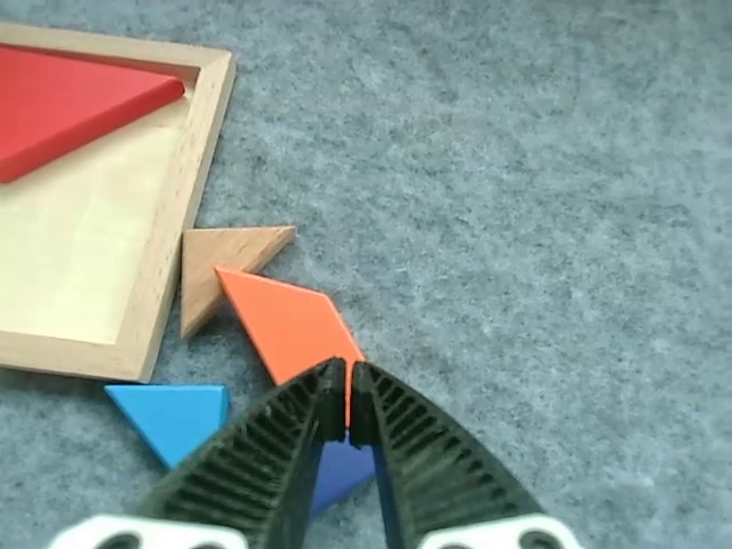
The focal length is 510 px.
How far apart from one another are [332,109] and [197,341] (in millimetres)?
98

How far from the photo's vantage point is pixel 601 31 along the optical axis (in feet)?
0.707

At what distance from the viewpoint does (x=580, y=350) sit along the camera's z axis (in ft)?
0.541

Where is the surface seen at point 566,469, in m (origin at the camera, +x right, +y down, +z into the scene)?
(0.055, 0.057, 0.152)

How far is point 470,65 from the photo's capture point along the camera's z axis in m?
0.205

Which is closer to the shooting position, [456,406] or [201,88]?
[456,406]

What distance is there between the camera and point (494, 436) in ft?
0.505

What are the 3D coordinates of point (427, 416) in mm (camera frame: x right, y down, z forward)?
(9, 29, 104)

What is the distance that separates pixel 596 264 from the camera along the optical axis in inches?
6.94

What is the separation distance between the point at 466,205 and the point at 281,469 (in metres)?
0.118

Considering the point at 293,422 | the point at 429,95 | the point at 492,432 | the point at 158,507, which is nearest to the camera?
the point at 158,507

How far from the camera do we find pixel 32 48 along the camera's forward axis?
18.5cm

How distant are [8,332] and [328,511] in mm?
107

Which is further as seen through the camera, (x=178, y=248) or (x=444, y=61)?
(x=444, y=61)

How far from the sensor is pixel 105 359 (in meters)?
0.148

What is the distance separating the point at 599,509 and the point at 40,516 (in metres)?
0.155

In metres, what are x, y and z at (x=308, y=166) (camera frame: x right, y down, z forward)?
(-0.026, -0.039, 0.185)

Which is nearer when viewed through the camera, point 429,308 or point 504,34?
point 429,308

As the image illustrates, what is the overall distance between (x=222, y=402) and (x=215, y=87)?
110mm

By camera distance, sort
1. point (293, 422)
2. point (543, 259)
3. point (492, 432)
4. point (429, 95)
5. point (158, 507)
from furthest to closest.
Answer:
point (429, 95) → point (543, 259) → point (492, 432) → point (293, 422) → point (158, 507)

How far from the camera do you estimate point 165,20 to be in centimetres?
20.6

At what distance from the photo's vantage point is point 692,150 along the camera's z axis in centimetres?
19.6

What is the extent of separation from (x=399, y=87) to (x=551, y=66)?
6.2 cm
